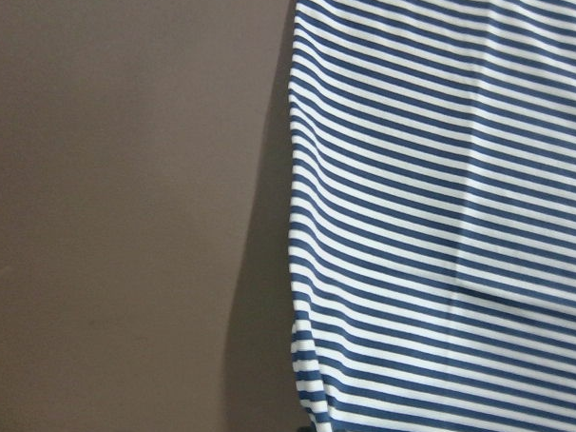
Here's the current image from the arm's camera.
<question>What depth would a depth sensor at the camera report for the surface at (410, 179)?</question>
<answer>191 mm</answer>
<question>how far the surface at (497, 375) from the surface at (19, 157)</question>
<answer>220 mm</answer>
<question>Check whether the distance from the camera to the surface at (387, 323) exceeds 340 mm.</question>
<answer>No</answer>
